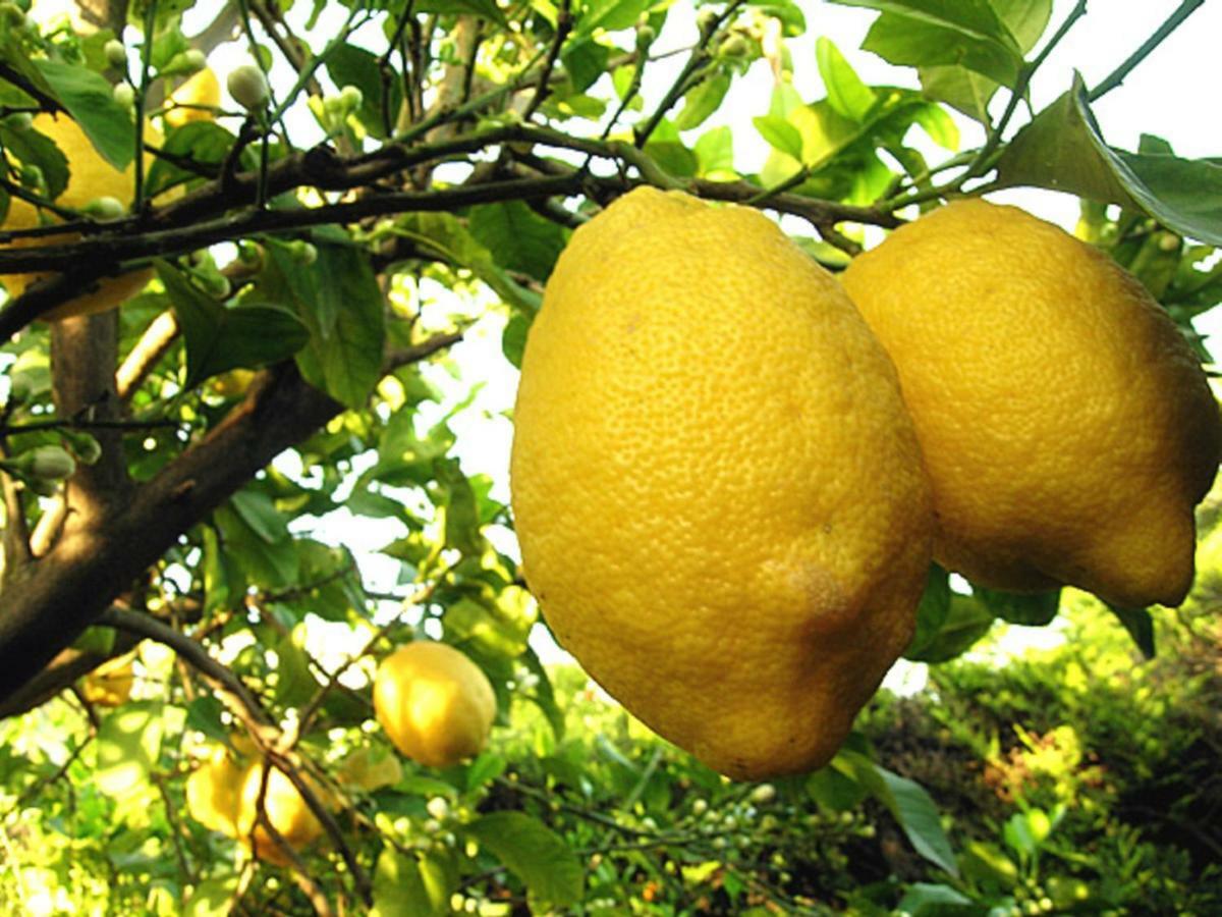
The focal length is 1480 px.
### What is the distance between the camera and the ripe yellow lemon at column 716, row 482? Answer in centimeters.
approximately 25 cm

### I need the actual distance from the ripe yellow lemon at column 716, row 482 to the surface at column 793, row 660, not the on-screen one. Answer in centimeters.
approximately 3 cm

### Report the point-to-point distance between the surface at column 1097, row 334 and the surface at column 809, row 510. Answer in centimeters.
approximately 7 cm

